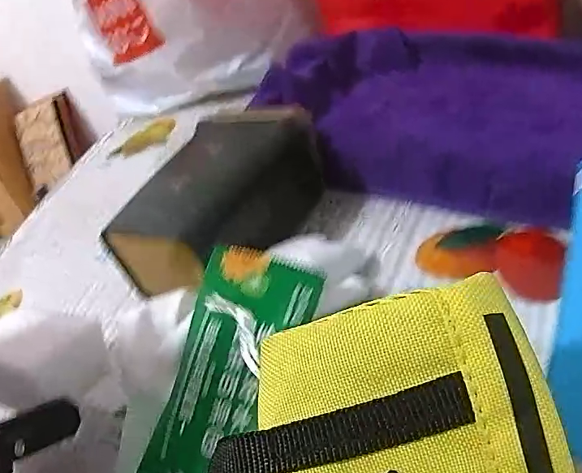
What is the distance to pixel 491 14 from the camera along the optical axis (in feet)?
1.293

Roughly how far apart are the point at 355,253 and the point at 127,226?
0.125 m

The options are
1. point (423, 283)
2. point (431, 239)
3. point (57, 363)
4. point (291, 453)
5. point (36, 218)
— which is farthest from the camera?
point (36, 218)

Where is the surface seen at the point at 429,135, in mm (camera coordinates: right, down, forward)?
(95, -74, 344)

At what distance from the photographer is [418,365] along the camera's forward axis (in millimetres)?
97

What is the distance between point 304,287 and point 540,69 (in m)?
0.309

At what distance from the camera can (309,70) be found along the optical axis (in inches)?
16.40

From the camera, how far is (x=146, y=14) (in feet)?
1.449

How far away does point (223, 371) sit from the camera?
7.78 inches

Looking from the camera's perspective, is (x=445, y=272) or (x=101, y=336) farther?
(x=445, y=272)

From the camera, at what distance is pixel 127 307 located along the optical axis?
31.4 cm

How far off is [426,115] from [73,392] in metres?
0.304

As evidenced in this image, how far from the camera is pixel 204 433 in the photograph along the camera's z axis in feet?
0.607

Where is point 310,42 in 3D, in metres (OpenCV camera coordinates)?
(0.010, -0.182, 0.444)

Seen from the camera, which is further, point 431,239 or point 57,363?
point 431,239

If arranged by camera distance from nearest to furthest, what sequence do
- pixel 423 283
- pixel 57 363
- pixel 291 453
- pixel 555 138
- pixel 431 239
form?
pixel 291 453 < pixel 57 363 < pixel 423 283 < pixel 431 239 < pixel 555 138

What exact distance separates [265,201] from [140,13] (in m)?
0.298

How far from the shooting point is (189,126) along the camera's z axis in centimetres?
49.9

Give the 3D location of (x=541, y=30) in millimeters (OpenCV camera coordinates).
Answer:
(204, -197, 380)

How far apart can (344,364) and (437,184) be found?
19.4cm

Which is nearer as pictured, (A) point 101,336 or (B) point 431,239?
(A) point 101,336

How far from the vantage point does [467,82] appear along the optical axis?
39.9 centimetres

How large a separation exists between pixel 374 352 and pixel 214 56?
44.1cm
